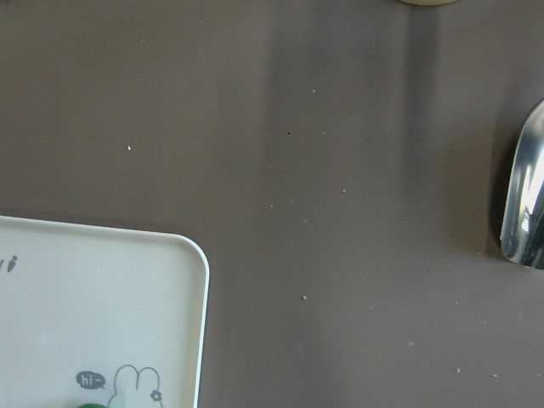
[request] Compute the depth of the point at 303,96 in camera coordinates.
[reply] 35 centimetres
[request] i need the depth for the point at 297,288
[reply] 34 centimetres
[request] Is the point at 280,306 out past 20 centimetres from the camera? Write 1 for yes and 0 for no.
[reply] 1
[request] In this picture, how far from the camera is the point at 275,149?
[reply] 35 centimetres
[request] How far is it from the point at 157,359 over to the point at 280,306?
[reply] 12 centimetres
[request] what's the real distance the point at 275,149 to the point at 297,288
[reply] 12 centimetres
